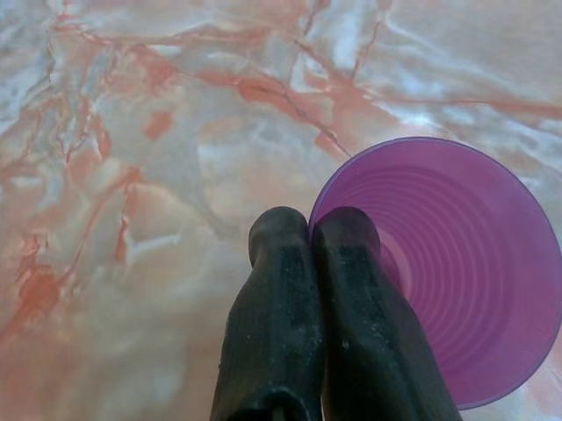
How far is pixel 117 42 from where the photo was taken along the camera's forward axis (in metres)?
0.292

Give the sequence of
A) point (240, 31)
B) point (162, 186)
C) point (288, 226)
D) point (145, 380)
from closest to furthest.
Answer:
point (288, 226) → point (145, 380) → point (162, 186) → point (240, 31)

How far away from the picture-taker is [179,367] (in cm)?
16.9

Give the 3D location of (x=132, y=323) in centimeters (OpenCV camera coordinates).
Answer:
(-7.6, 5.6, 18.1)

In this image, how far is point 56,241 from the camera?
0.678ft

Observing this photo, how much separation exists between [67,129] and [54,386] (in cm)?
16.7

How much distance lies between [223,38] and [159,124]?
94 millimetres

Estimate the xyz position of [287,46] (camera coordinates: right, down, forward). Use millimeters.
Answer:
(3, -126, 270)

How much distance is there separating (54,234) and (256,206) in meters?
0.120

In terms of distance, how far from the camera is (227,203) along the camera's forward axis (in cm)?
20.8

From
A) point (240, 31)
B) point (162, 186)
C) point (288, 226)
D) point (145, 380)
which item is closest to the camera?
point (288, 226)

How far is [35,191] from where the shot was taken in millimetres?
226

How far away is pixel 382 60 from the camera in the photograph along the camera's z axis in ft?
0.832

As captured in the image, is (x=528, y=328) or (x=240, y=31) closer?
(x=528, y=328)

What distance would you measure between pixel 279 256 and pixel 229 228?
12.9cm

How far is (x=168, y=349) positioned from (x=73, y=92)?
20.9 centimetres

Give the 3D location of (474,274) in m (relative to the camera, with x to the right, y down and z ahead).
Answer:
(0.064, 0.021, 0.120)

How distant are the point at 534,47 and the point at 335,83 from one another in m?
0.141

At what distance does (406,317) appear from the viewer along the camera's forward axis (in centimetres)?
6.2

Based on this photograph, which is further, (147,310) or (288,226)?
(147,310)

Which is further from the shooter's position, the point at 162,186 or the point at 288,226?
the point at 162,186

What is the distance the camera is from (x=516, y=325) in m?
0.102

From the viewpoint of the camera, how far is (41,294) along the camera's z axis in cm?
19.2
